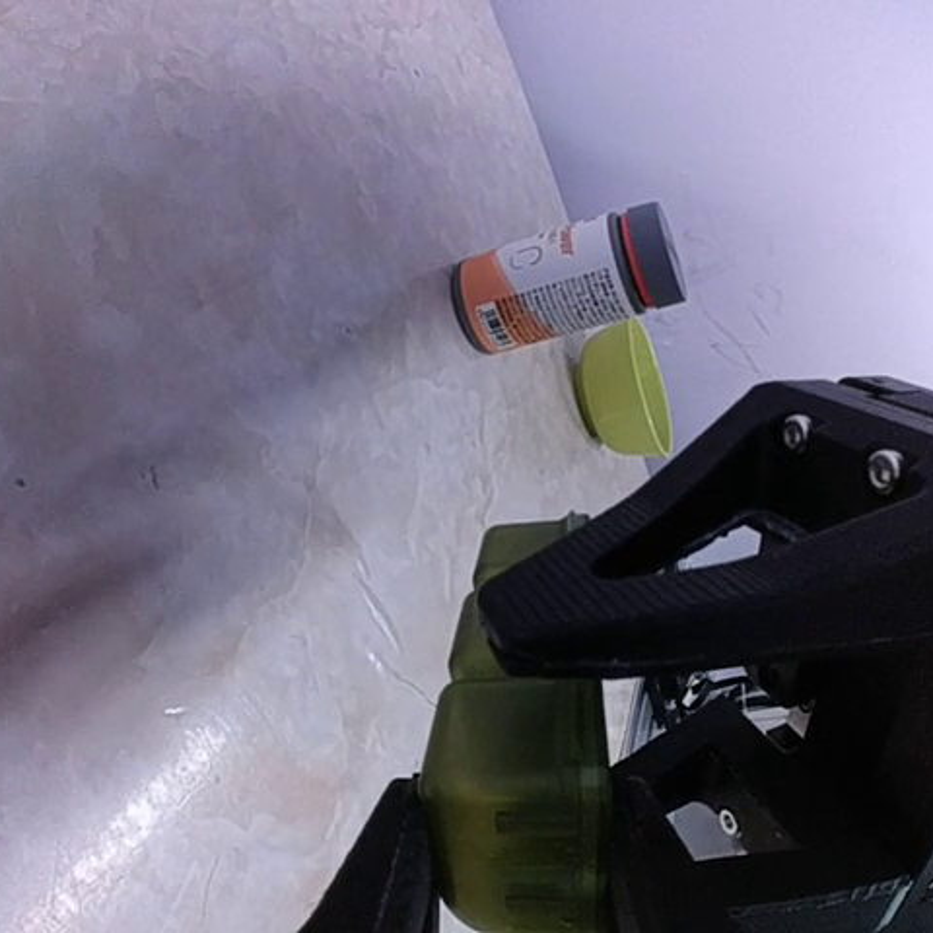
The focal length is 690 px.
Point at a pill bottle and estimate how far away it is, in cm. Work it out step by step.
Pixel: (589, 273)
Edges: (454, 310), (676, 250)
Span in the image = sqrt((676 - 454)**2 + (310 - 250)**2) = 230 px
Actual span ~ 11.1 cm
Distance = focal length * actual span / span in the image = 690 * 11.1 / 230 = 33.3 cm
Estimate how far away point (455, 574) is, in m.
0.280
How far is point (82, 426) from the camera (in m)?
0.132
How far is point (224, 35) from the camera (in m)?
0.196
